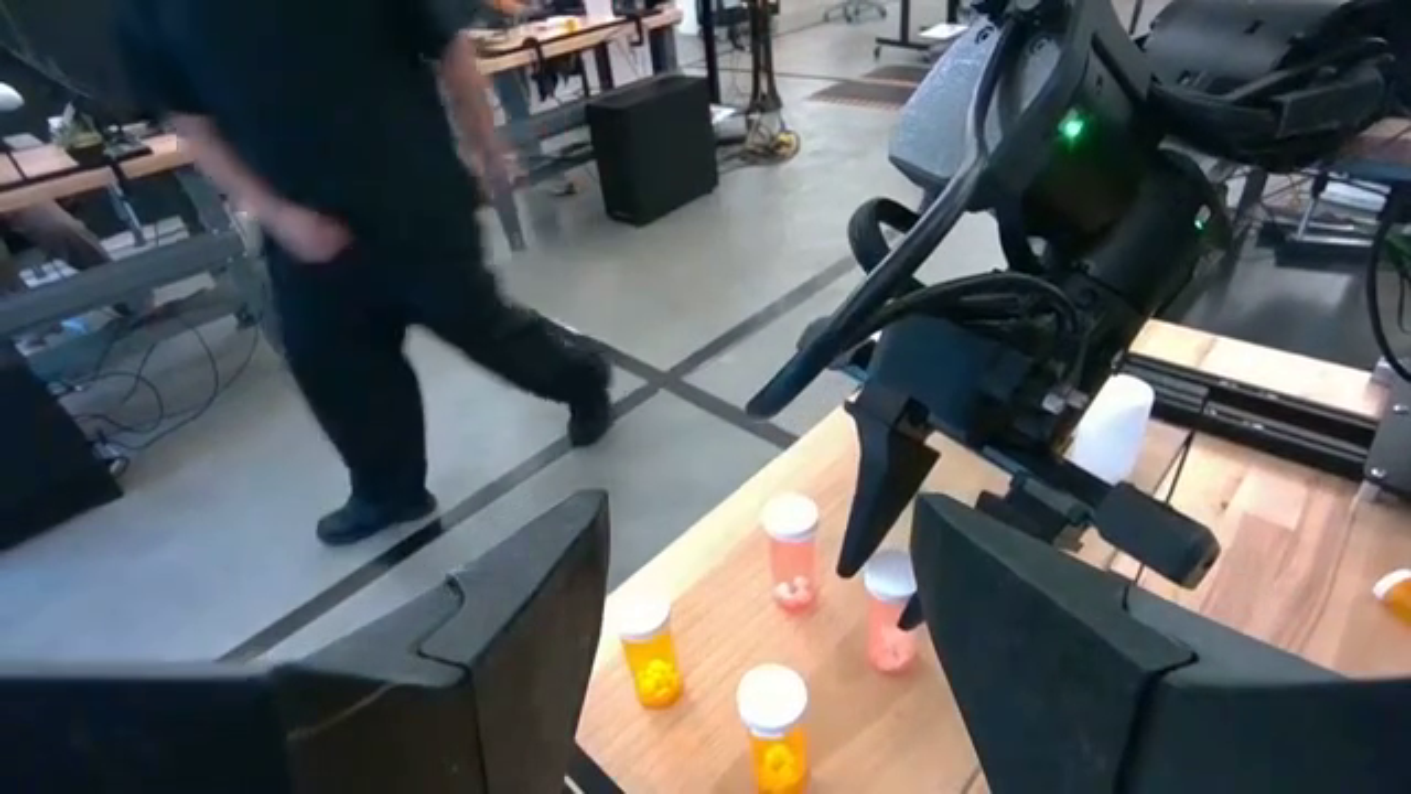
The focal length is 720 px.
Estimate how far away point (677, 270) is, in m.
3.11
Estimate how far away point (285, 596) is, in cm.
179.4
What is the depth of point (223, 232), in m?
2.49
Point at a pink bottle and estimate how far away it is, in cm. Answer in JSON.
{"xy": [790, 510], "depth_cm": 35.1}
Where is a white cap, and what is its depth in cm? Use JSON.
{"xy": [772, 695], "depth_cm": 27.1}
